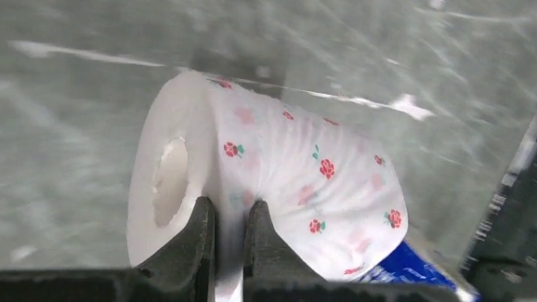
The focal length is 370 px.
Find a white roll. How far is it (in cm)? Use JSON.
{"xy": [220, 141], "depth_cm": 13.4}
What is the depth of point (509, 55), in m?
0.30
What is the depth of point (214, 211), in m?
0.13
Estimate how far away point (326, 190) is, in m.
0.16
